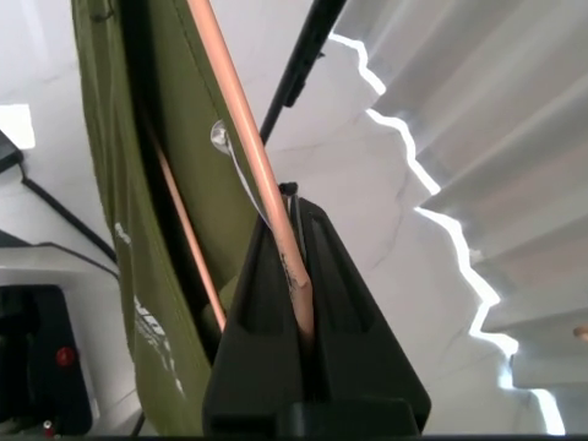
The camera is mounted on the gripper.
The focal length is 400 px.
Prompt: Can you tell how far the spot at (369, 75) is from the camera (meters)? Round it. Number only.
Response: 1.54

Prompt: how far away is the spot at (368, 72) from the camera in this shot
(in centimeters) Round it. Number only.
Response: 154

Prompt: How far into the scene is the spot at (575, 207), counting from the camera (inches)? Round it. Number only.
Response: 39

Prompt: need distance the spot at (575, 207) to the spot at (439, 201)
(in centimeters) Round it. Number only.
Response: 38

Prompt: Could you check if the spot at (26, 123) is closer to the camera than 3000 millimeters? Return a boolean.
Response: true

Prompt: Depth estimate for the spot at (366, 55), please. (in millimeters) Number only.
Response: 1544

